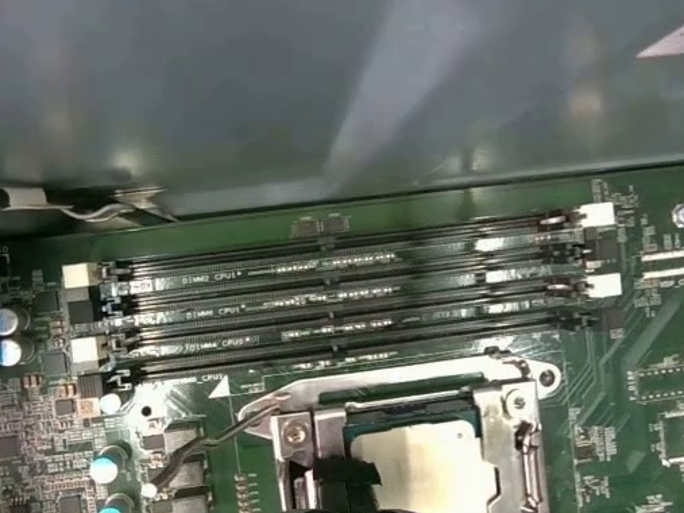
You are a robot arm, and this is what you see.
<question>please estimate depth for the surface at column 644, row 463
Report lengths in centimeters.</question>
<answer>18.0</answer>
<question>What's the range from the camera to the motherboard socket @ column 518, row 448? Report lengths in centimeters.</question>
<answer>16.8</answer>
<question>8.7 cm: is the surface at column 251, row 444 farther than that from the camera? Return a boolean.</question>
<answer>True</answer>
